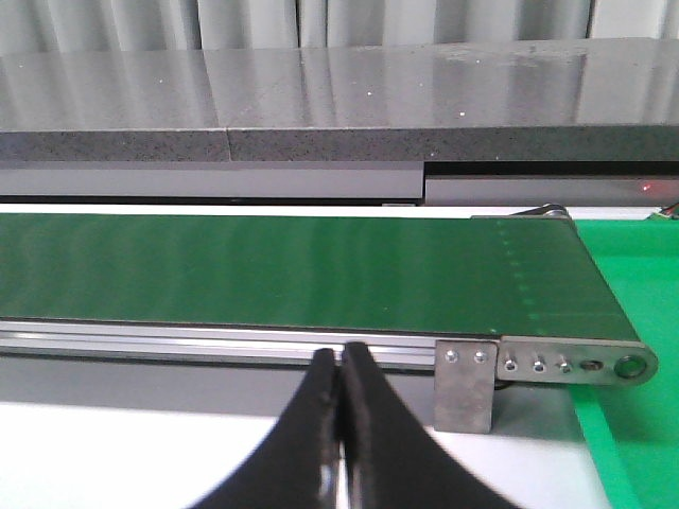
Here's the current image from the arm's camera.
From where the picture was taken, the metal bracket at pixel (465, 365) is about 28.5 cm away.
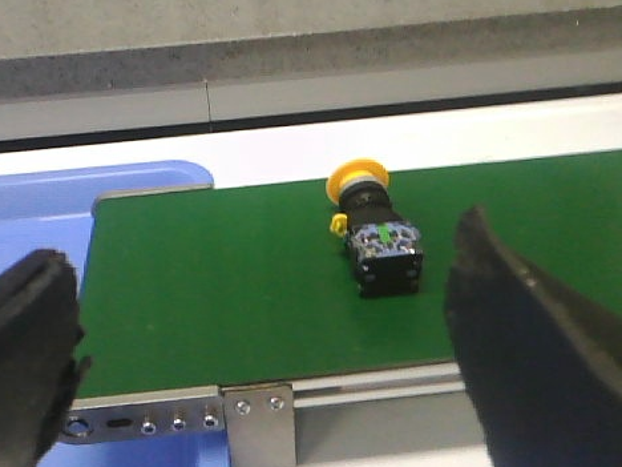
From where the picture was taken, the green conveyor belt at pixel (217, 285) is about 36.1 cm away.
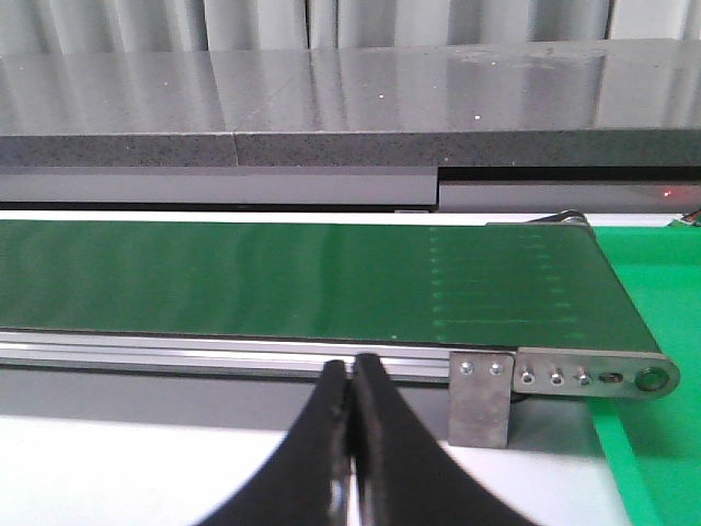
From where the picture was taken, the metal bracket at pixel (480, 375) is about 28.4 cm away.
